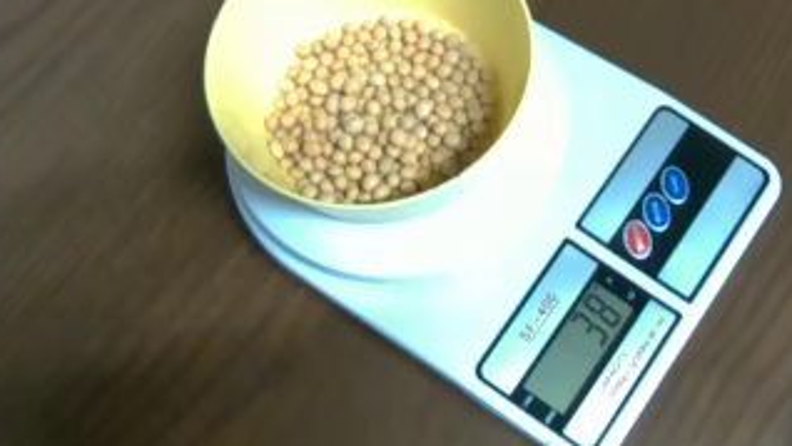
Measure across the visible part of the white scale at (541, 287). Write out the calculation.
Actual size ≈ 15.1 cm
Opposite edges: (396, 345), (591, 52)
Size in the image = √((591 − 396)² + (345 − 52)²) = 352 px
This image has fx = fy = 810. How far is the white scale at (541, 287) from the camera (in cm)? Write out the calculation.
Depth = focal length × actual size ÷ size in the image = 810 × 15.1 ÷ 352 = 34.7 cm
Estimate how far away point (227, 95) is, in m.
0.297
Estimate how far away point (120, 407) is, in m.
0.340
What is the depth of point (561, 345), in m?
0.314
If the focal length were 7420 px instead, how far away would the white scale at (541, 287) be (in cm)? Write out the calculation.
Depth = focal length × actual size ÷ size in the image = 7420 × 15.1 ÷ 352 = 318.3 cm
